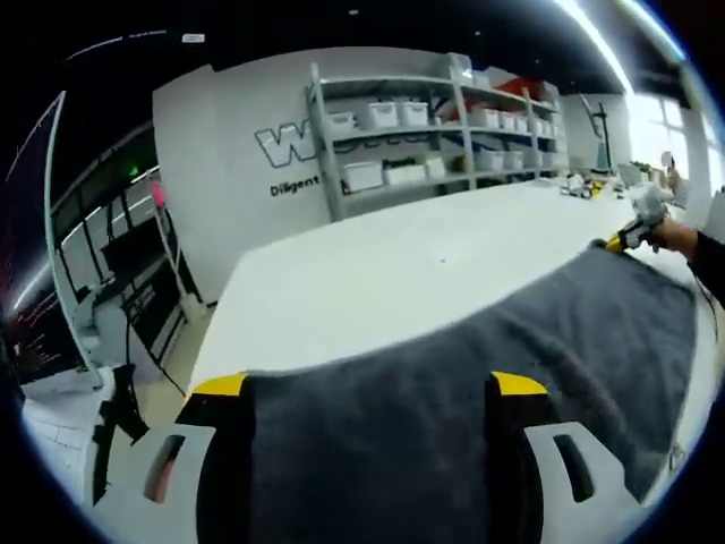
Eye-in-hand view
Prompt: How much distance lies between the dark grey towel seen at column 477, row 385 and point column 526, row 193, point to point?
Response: 1094 mm

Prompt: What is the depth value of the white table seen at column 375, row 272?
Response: 472 mm

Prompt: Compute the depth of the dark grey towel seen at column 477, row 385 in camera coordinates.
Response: 195 mm

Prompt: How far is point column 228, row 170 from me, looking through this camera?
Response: 1936 mm

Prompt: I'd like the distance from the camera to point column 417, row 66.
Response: 2245 mm

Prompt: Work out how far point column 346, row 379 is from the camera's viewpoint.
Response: 243 mm

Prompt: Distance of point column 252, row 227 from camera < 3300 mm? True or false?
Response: True

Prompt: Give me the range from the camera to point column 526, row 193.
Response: 926 mm

